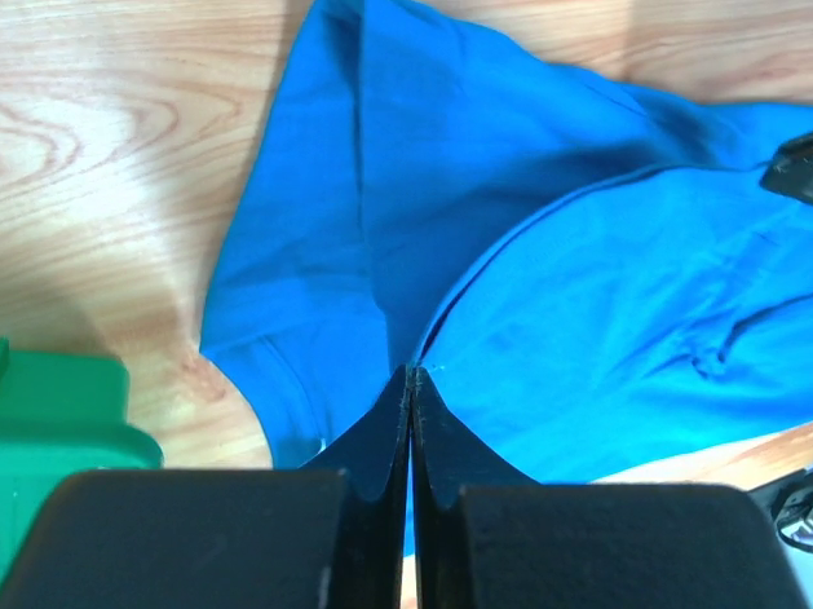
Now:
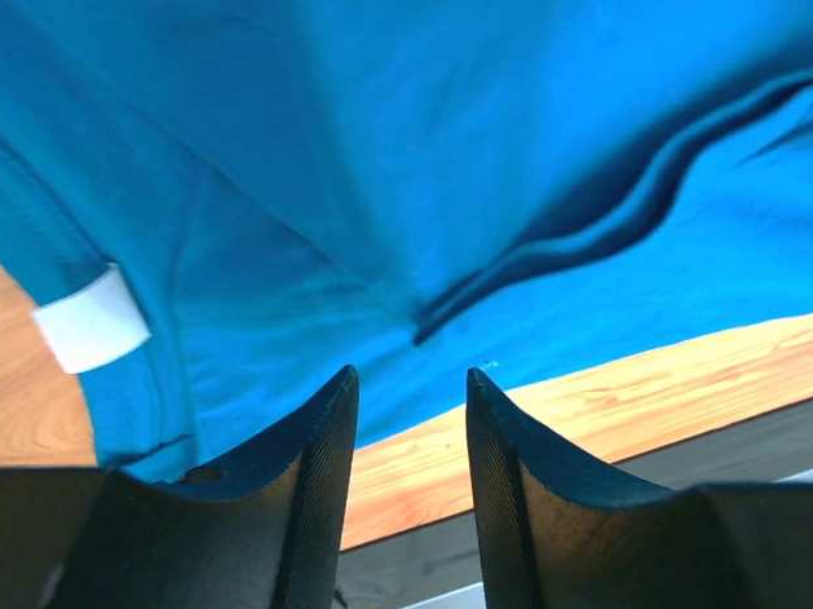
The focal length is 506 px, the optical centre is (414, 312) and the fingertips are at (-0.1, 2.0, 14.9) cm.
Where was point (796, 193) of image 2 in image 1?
[684, 393]
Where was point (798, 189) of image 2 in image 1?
[684, 391]
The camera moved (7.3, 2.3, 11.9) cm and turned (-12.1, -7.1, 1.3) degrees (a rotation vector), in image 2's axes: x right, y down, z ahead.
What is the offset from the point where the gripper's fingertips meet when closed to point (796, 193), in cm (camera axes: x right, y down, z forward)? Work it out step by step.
In image 1: (684, 393)
Lens distortion: small
Without the rotation = (684, 393) rotated by (12.1, 7.1, -1.3) degrees = (768, 280)
Parallax in y = 280 - 193 = 87 px
Pixels from centre = 280 - 312 = -32 px
Depth = (focal length · move down - pixels from centre · move ahead) / parallax = (506 · 2.3 - (-32) · 11.9) / 87 = (1163.8 - (-380.8)) / 87 = 1544.6 / 87 = 17.8 cm
Right of the camera ≈ 13.7 cm
Down from the camera ≈ -4.2 cm
From the fingertips = (right, down, depth) - fingertips = (13.7, -4.2, 17.8) - (-0.1, 2.0, 14.9) = (13.8, -6.2, 2.9) cm
Between the fingers? no
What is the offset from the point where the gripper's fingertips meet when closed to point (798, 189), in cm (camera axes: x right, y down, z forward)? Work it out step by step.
In image 1: (684, 391)
Lens distortion: small
Without the rotation = (684, 391) rotated by (12.1, 7.1, -1.3) degrees = (768, 278)
Parallax in y = 278 - 189 = 89 px
Pixels from centre = 278 - 312 = -34 px
Depth = (focal length · move down - pixels from centre · move ahead) / parallax = (506 · 2.3 - (-34) · 11.9) / 89 = (1163.8 - (-404.6)) / 89 = 1568.4 / 89 = 17.6 cm
Right of the camera ≈ 13.6 cm
Down from the camera ≈ -4.3 cm
From the fingertips = (right, down, depth) - fingertips = (13.6, -4.3, 17.6) - (-0.1, 2.0, 14.9) = (13.7, -6.3, 2.7) cm
Between the fingers? no
